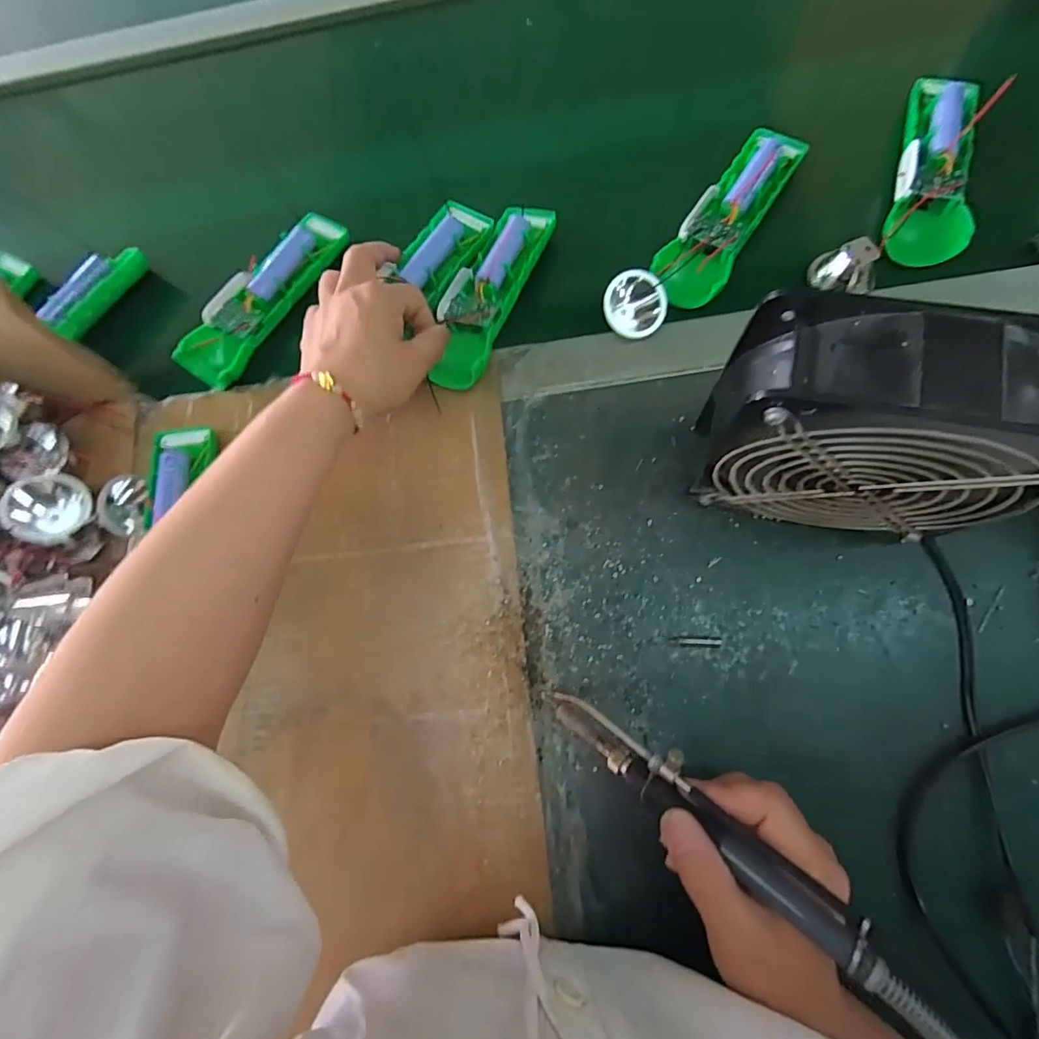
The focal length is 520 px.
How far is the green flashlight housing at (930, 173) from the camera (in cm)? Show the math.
Endpoints: (934, 78), (927, 267)
Actual size ~ 13.0 cm
Size in pixels = sqrt((934 - 927)**2 + (267 - 78)**2) = 189 px
Depth = focal length * actual size / size in pixels = 520 * 13.0 / 189 = 35.8 cm
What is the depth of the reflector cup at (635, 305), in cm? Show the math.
Endpoints: (635, 269), (635, 340)
Actual size ~ 4.9 cm
Size in pixels = 340 - 269 = 71 px
Depth = focal length * actual size / size in pixels = 520 * 4.9 / 71 = 35.9 cm
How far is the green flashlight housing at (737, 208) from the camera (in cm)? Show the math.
Endpoints: (798, 140), (668, 305)
Actual size ~ 14.8 cm
Size in pixels = sqrt((798 - 668)**2 + (305 - 140)**2) = 210 px
Depth = focal length * actual size / size in pixels = 520 * 14.8 / 210 = 36.6 cm
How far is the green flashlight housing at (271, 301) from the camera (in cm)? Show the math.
Endpoints: (325, 217), (193, 376)
Actual size ~ 16.2 cm
Size in pixels = sqrt((325 - 193)**2 + (376 - 217)**2) = 207 px
Depth = focal length * actual size / size in pixels = 520 * 16.2 / 207 = 40.7 cm
